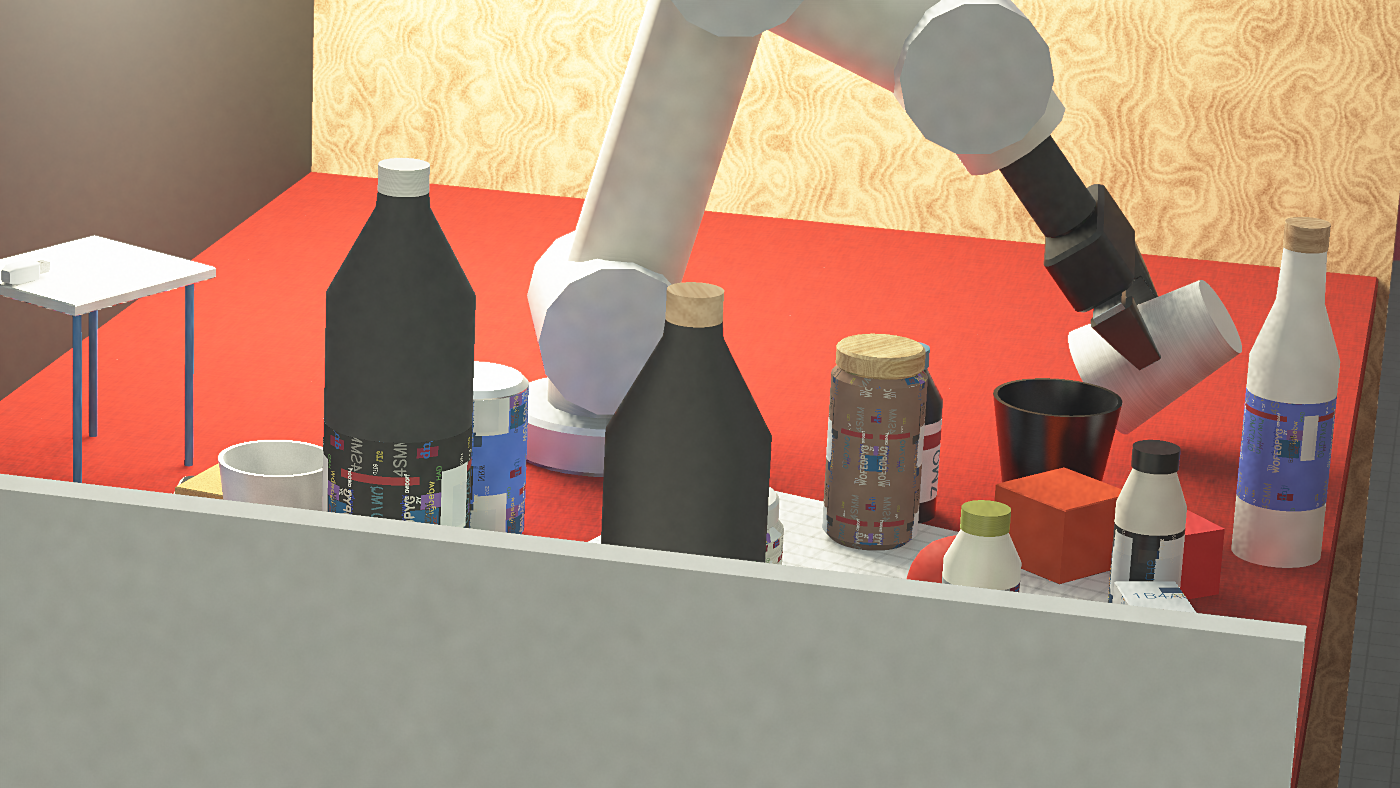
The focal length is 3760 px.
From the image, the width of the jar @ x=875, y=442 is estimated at 0.06 m.
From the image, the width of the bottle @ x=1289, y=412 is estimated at 0.06 m.
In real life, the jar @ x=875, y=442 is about 0.14 m long.
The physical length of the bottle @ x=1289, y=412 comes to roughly 0.24 m.
